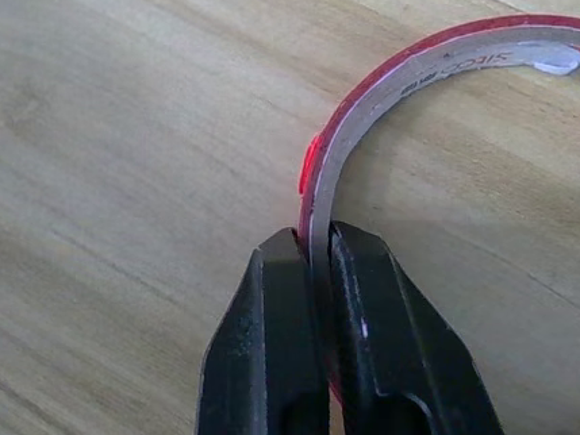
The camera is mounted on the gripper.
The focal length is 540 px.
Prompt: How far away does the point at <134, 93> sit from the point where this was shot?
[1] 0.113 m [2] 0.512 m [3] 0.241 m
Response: [1] 0.113 m

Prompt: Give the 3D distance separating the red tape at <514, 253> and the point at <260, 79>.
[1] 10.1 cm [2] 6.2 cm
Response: [2] 6.2 cm

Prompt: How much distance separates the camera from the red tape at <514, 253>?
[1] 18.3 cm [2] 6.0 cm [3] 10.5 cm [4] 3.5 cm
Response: [3] 10.5 cm

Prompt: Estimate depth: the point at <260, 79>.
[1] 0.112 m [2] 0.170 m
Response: [1] 0.112 m

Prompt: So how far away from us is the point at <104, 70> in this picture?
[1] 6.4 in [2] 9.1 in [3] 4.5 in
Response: [3] 4.5 in

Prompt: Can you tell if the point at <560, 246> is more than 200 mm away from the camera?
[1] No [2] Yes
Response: [1] No

